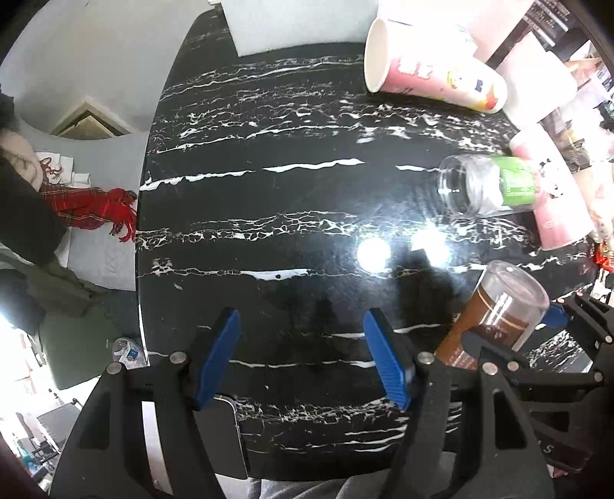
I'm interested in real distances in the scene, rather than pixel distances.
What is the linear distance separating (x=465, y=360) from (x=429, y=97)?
251 millimetres

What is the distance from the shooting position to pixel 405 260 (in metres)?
0.200

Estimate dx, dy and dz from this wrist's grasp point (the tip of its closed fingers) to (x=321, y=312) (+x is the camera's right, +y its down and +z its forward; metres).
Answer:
(0.016, 0.023, 0.071)

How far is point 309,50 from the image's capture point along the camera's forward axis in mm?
225

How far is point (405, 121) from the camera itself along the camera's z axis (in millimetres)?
210

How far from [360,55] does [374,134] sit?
0.426ft

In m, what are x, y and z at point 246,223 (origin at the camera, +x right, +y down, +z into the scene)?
(-0.052, -0.021, 0.211)

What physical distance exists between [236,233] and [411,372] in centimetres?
18.2

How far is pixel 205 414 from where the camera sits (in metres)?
0.191

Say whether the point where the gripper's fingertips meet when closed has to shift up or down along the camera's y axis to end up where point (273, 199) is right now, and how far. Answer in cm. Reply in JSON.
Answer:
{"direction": "up", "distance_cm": 7.7}

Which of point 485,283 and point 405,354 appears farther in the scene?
point 485,283

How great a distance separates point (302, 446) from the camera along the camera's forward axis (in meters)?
0.189

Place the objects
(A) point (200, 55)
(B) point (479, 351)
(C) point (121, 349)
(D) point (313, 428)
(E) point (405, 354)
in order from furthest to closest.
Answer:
1. (C) point (121, 349)
2. (A) point (200, 55)
3. (D) point (313, 428)
4. (B) point (479, 351)
5. (E) point (405, 354)

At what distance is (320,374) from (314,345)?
0.031 meters

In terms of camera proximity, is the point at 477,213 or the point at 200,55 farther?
the point at 200,55

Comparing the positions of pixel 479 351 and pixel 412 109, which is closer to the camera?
pixel 479 351

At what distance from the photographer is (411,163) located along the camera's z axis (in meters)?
0.206

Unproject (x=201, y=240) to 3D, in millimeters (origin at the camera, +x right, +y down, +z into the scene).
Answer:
(-98, -6, 213)

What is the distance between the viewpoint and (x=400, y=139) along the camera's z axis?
20.9 cm

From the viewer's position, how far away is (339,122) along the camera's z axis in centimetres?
21.4

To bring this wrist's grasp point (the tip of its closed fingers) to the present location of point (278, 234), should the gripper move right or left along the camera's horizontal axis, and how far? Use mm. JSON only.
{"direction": "left", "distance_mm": 21}

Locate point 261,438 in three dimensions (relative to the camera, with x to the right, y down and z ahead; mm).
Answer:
(-46, 211, 193)

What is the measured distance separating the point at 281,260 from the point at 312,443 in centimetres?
20.4

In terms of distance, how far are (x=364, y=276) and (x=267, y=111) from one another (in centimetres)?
19.4

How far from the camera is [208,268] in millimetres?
210

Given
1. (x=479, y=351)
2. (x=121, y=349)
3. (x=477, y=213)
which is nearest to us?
(x=479, y=351)

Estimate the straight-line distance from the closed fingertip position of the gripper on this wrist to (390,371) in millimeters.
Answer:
64
